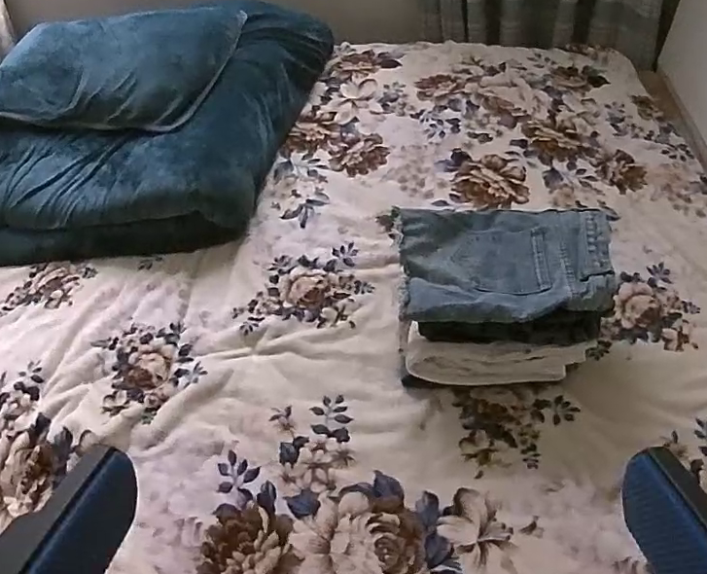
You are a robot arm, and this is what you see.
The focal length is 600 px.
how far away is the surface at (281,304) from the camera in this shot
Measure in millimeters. 1033 millimeters
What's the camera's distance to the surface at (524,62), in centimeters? 149.8 centimeters
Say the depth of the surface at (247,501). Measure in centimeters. 79.0 centimeters
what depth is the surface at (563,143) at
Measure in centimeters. 124.9 centimeters
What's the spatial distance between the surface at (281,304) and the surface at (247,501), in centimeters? 36.6 centimeters
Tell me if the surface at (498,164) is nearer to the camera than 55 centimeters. nope
